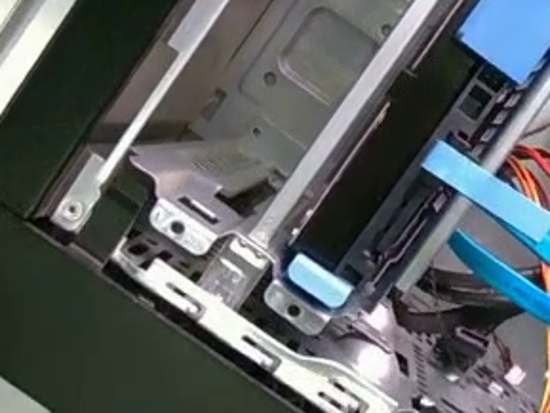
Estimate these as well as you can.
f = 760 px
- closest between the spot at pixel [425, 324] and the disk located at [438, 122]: the disk located at [438, 122]
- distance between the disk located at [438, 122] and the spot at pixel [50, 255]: 98 mm
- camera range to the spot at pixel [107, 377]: 186 mm
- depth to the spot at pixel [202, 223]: 195 mm
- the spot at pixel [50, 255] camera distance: 184 mm
